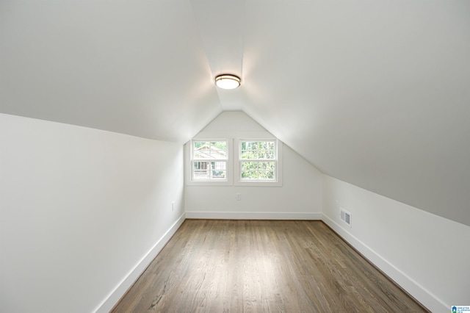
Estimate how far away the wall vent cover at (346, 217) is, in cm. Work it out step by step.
Opposite edges: (340, 208), (351, 226)
Physical size ≈ 32.4 cm
Size in the image = √((351 − 340)² + (226 − 208)²) = 21 px
Focal length ≈ 200 px
Distance from the camera = focal length × physical size / size in the image = 200 × 32.4 / 21 = 308.6 cm
